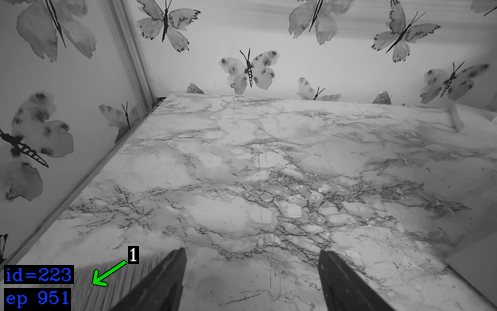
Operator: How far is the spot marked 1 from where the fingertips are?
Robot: 17.2cm
